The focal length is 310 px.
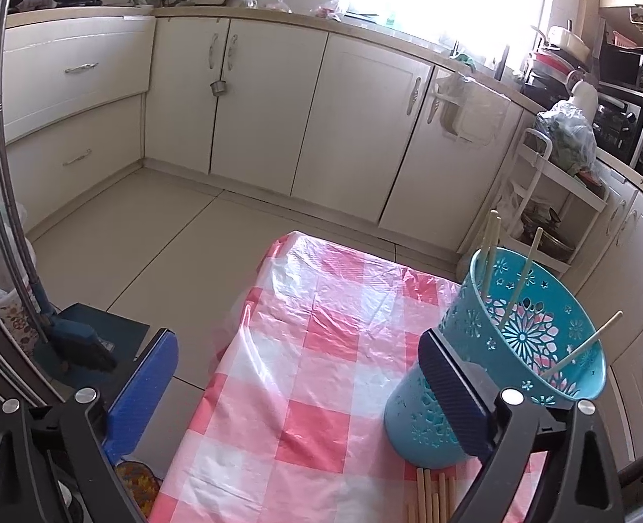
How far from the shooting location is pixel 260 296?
0.31 m

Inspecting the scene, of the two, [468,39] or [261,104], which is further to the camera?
[468,39]

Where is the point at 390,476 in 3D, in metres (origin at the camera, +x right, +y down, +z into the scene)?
(0.060, 0.178, 0.203)

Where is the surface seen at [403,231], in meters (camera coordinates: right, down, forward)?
(0.339, -0.120, 1.224)

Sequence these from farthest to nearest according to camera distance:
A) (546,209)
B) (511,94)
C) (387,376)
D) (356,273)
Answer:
(546,209), (511,94), (356,273), (387,376)

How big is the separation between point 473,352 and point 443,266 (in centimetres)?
118.9

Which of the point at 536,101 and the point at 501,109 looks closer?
the point at 501,109

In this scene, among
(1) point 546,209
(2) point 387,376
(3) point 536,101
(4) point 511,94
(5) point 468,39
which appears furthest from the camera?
(5) point 468,39

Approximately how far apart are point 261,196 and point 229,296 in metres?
0.55

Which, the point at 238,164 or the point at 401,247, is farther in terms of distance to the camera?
the point at 401,247

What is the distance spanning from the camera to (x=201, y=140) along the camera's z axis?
1127 mm

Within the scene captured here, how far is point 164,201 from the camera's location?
3.635 feet

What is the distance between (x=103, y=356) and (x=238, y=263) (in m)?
0.58

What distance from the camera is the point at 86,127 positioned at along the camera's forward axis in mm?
773

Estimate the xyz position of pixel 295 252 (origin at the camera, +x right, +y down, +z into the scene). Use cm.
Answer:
(-3.2, -1.1, 38.3)

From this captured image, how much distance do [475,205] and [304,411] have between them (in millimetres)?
1103

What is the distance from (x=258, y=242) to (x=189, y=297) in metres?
0.35

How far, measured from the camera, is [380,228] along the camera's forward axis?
1.24 metres

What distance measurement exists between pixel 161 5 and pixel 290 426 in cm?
187.1

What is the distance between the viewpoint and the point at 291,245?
39.1 centimetres

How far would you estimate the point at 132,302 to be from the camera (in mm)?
736

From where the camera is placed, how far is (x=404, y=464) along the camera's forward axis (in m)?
0.21

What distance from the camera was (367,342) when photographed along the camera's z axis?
12.12 inches
